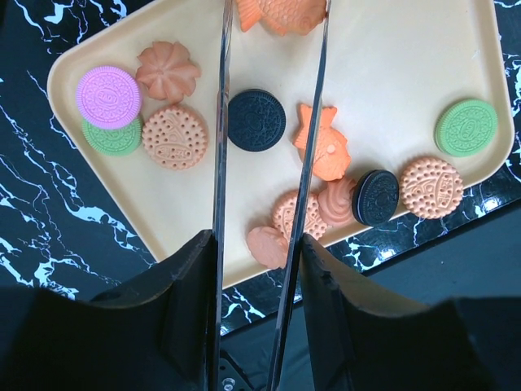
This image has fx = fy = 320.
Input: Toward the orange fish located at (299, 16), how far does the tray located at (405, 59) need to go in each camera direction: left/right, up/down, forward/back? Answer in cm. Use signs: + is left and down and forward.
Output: [+8.2, -1.5, -2.8]
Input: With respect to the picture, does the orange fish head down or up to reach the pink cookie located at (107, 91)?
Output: down
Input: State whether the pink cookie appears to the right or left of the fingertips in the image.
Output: left
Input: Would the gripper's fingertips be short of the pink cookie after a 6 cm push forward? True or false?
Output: True.
